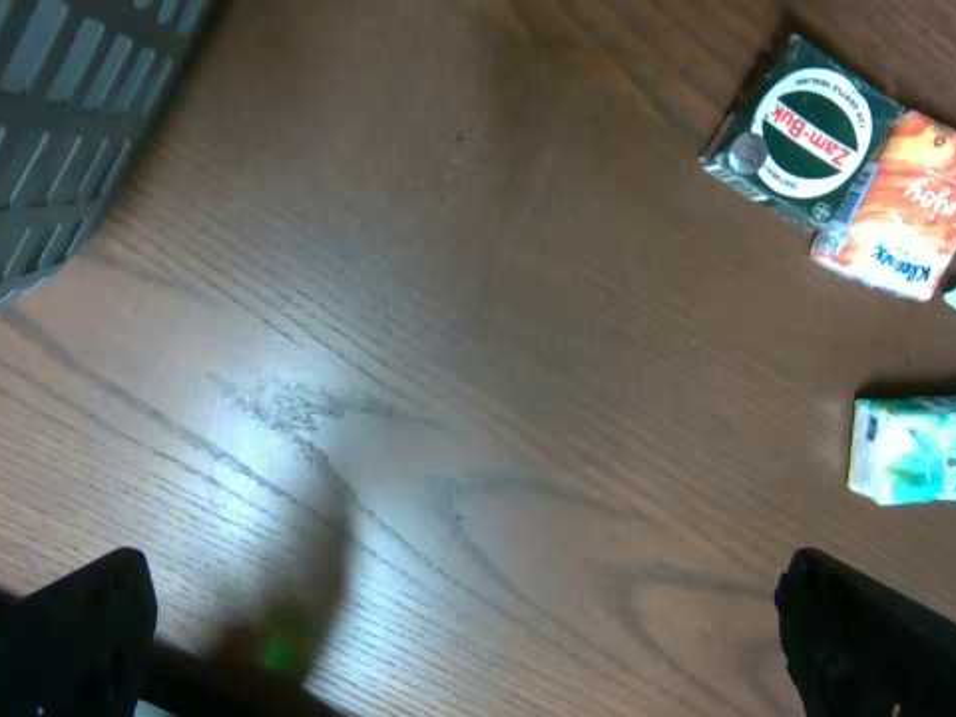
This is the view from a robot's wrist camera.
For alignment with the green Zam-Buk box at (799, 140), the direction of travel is right.
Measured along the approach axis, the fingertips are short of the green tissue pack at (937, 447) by 197 millimetres.
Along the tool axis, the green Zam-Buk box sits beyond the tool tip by 233 millimetres.
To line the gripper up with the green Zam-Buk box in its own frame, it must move 34 millimetres up.
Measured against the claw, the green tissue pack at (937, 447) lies right.
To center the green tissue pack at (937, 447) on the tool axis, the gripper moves 237 millimetres right and 107 millimetres down.
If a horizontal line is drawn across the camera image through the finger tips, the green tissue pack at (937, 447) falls above it.
